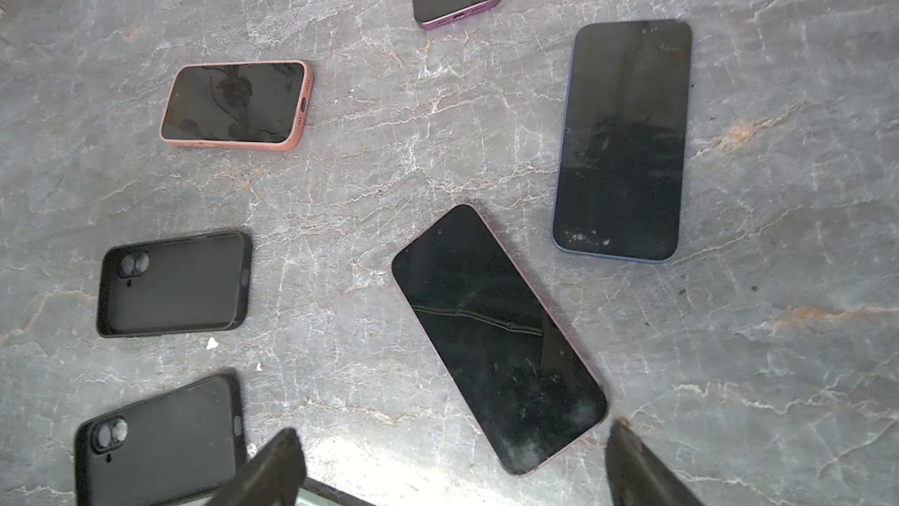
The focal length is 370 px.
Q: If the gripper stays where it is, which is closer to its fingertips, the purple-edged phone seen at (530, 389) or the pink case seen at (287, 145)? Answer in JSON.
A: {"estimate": "purple-edged phone"}
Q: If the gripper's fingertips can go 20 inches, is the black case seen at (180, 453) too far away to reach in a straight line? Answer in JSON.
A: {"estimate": false}
